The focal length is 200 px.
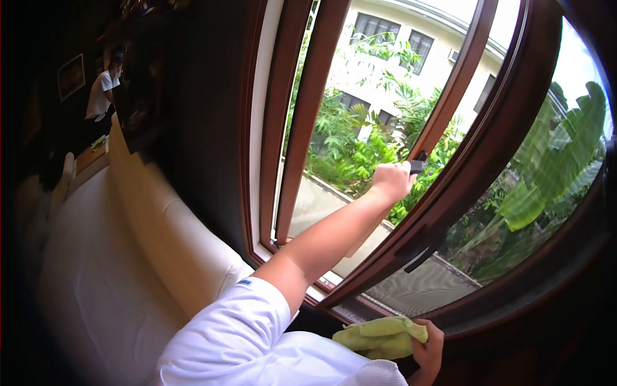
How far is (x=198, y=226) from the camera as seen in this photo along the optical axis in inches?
18.43

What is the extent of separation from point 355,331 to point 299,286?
34.1cm

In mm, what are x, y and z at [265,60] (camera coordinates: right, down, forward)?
(-104, -242, 319)

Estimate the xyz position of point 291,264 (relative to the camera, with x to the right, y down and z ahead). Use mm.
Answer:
(-39, 113, 264)

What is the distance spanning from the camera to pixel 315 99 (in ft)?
1.263

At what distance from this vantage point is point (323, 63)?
0.331 meters

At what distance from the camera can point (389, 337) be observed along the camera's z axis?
1.025 ft

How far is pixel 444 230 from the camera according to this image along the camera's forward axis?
0.301 m

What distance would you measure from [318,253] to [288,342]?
14.4cm

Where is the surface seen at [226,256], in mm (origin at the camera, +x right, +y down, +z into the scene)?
(-239, 184, 449)

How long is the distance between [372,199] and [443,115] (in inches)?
10.41

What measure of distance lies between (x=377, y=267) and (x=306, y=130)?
0.324m

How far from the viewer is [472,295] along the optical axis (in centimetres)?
36.6

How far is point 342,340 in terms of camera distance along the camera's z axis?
1.433 ft

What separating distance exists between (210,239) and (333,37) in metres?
0.553

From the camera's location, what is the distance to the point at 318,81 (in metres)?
0.358

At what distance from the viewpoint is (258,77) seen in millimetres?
326
